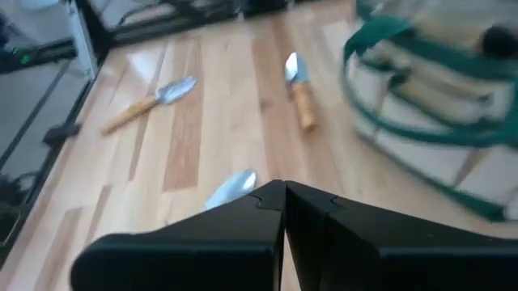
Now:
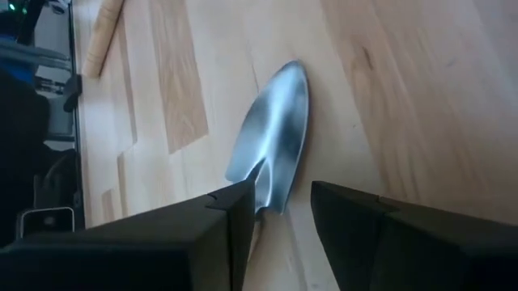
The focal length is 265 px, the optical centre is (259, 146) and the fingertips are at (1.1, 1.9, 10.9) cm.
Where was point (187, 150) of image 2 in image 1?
[177, 194]
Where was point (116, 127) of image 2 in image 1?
[112, 168]
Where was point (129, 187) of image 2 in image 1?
[109, 212]
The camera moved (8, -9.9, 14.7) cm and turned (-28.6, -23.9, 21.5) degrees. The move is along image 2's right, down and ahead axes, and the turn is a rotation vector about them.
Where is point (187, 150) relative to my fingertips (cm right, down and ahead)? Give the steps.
Match in image 1: (177, 194)
Lens distortion: small
With the camera's turn undone = (177, 194) rotated by (28.6, 23.9, -21.5) degrees = (287, 66)
Parallax in x = 287 − 187 = 100 px
Pixels from centre = 287 − 259 = 28 px
Depth = (focal length × move right − pixels from centre × move ahead) / parallax = (265 × 8 − 28 × 14.7) / 100 = (2120 − 411.6) / 100 = 1708.4 / 100 = 17.1 cm
Right of the camera = (x − centre x) × depth / focal length = (187 − 259) × 17.1 / 265 = -4.6 cm
Down from the camera = (y − centre y) × depth / focal length = (150 − 146) × 17.1 / 265 = 0.3 cm
From the fingertips = (right, down, depth) − fingertips = (-4.6, 0.3, 17.1) − (1.1, 1.9, 10.9) = (-5.7, -1.6, 6.2) cm
Between the fingers? no
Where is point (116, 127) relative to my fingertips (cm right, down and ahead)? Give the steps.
Match in image 1: (112, 168)
Lens distortion: small
With the camera's turn undone = (112, 168) rotated by (28.6, 23.9, -21.5) degrees = (224, 67)
Parallax in x = 224 − 116 = 108 px
Pixels from centre = 224 − 259 = -35 px
Depth = (focal length × move right − pixels from centre × move ahead) / parallax = (265 × 8 − (-35) × 14.7) / 108 = (2120 − (-514.5)) / 108 = 2634.5 / 108 = 24.4 cm
Right of the camera = (x − centre x) × depth / focal length = (116 − 259) × 24.4 / 265 = -13.2 cm
Down from the camera = (y − centre y) × depth / focal length = (127 − 146) × 24.4 / 265 = -1.7 cm
From the fingertips = (right, down, depth) − fingertips = (-13.2, -1.7, 24.4) − (1.1, 1.9, 10.9) = (-14.3, -3.6, 13.5) cm
Between the fingers? no
